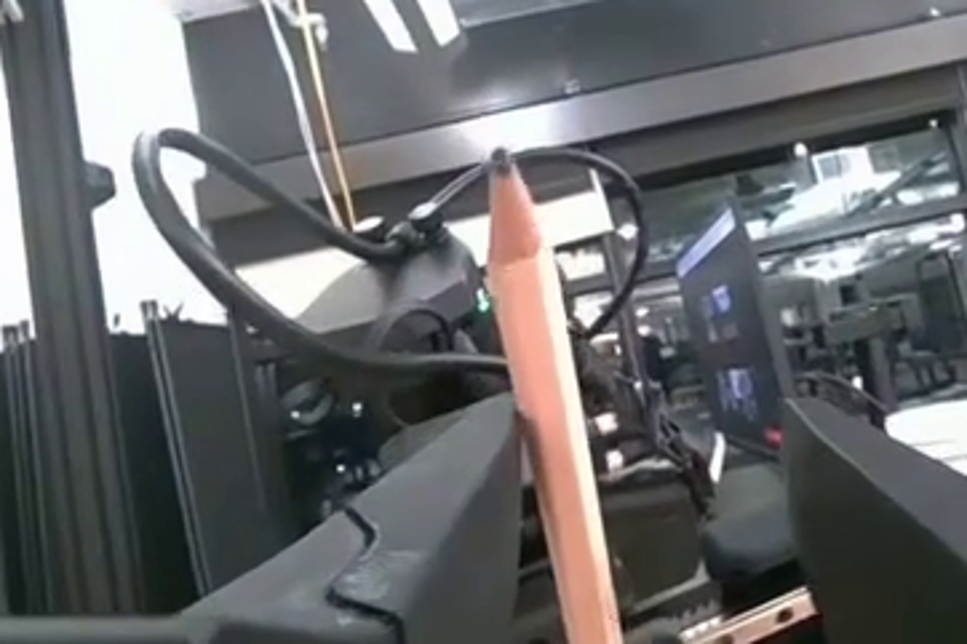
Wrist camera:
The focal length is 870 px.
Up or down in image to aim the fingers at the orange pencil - Up.
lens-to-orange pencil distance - 11.0 centimetres.
